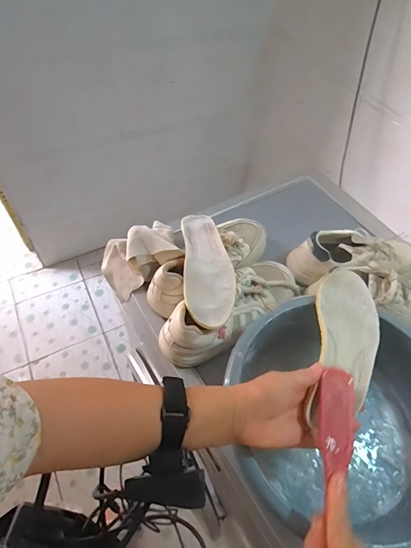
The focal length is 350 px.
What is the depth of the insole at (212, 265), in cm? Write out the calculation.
Edge pixels: (207, 215), (211, 330)
Real size: about 18.7 cm
Size in the image = sqrt((211 - 207)^2 + (330 - 215)^2) = 115 px
Distance from the camera = focal length * real size / size in the image = 350 * 18.7 / 115 = 56.9 cm
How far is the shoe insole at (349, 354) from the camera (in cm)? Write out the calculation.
Edge pixels: (326, 275), (312, 427)
Real size: about 19.5 cm
Size in the image = sqrt((326 - 312)^2 + (427 - 275)^2) = 153 px
Distance from the camera = focal length * real size / size in the image = 350 * 19.5 / 153 = 44.6 cm
